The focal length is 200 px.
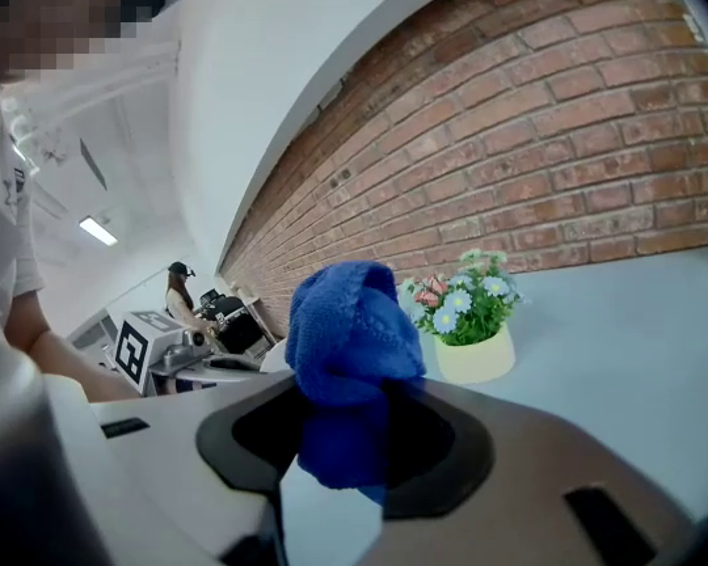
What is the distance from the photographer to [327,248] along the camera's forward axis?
35.36 inches

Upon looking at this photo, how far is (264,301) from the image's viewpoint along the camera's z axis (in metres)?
2.306

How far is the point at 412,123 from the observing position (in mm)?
402

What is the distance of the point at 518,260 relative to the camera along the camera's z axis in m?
0.416

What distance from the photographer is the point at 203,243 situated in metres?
2.657

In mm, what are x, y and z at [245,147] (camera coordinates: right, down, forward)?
(-445, -558, 656)

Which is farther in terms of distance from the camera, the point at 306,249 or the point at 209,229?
the point at 209,229

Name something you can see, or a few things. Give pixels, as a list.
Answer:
- cloth [350, 329]
- person [177, 292]

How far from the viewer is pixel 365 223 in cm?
68.1

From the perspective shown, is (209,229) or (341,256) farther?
(209,229)

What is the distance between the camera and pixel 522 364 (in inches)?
9.61

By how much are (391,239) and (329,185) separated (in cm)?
30.6

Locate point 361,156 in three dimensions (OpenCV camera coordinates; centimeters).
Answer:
(2.4, -38.8, 54.5)

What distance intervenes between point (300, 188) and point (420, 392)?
2.920ft

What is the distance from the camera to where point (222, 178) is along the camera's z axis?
973 millimetres

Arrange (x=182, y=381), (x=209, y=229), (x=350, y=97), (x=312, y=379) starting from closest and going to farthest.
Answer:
1. (x=312, y=379)
2. (x=182, y=381)
3. (x=350, y=97)
4. (x=209, y=229)

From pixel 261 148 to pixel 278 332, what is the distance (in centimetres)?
248.2

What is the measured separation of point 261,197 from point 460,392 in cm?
126.6
